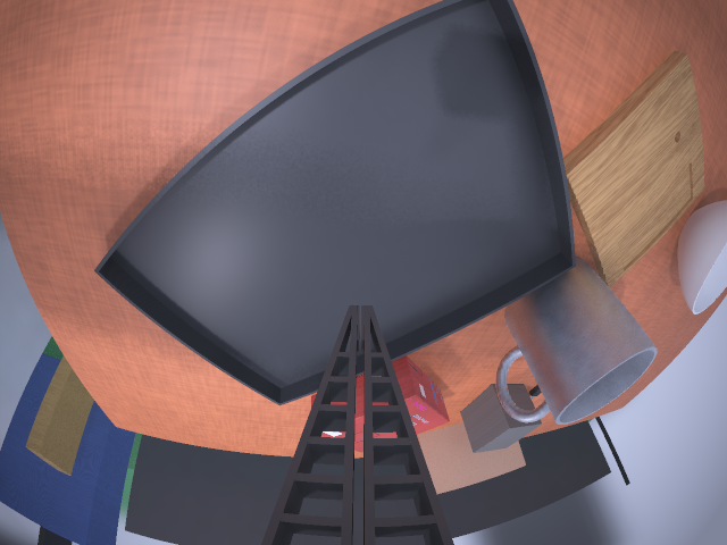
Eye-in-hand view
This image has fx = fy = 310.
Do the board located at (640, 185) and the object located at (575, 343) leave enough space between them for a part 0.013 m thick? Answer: no
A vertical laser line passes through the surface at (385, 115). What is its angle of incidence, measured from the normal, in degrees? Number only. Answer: 0
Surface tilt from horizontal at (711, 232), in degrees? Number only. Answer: 68
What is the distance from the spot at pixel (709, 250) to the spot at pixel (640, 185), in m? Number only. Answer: 0.124
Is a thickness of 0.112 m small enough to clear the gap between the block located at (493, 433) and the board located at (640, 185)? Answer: yes
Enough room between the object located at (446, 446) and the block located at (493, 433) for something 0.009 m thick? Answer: no
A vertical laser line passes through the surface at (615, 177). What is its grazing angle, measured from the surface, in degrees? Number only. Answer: 90
